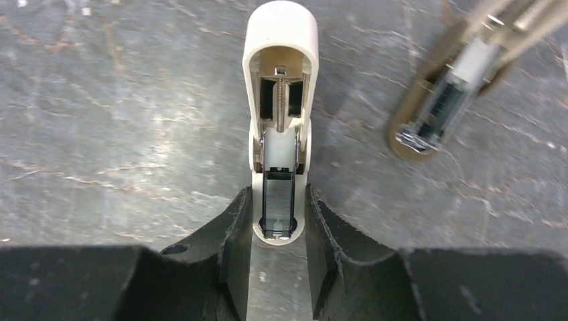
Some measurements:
please estimate depth for the surface at (149, 151) Answer: 151 millimetres
Which is the closer of the two, the surface at (299, 30) or the surface at (209, 190)? Answer: the surface at (299, 30)
From the camera, how far is the surface at (146, 61)? Answer: 146 millimetres
From this vantage point, how far off is the surface at (520, 84)? Answer: 147 millimetres
How far is the surface at (515, 221) from where the picture was taken? Answer: 157 millimetres
Guess how far the surface at (346, 188) is from the lens. Answer: 154 millimetres
